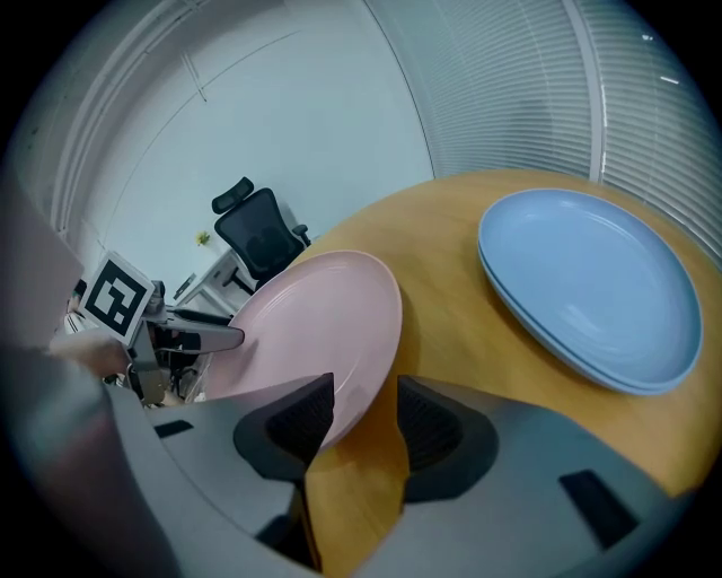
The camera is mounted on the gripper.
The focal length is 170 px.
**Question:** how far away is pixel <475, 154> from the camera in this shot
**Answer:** 69.7 centimeters

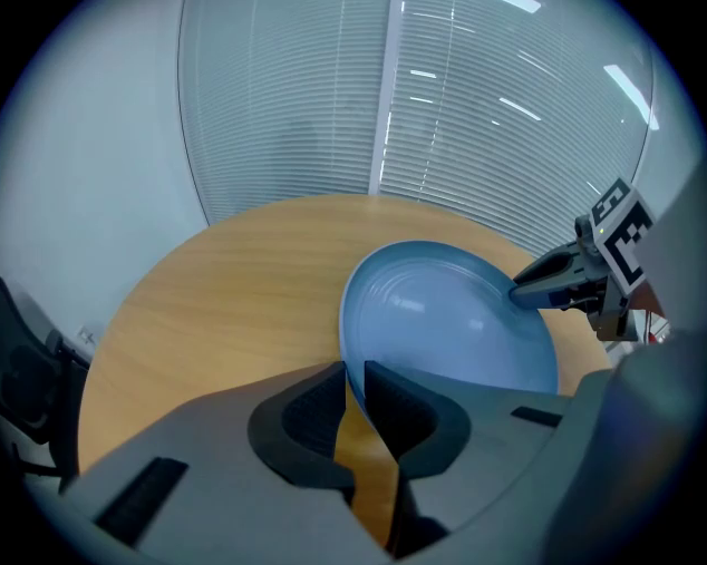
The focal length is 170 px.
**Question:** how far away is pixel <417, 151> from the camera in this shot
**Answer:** 46.9 centimeters

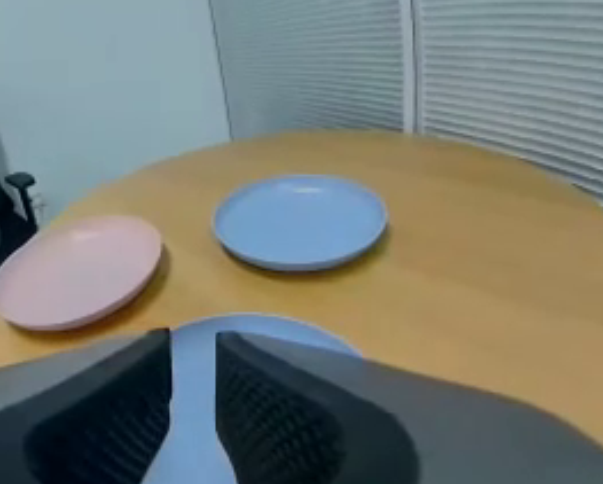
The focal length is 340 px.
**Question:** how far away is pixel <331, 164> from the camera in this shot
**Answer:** 77.2 centimeters

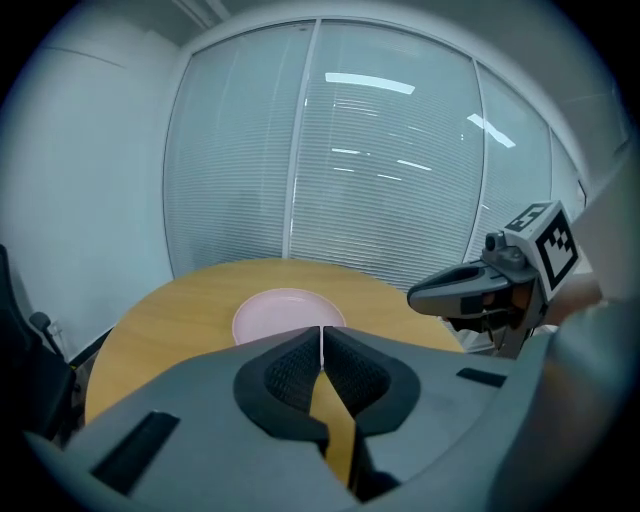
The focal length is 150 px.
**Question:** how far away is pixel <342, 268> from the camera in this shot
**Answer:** 79.8 centimeters

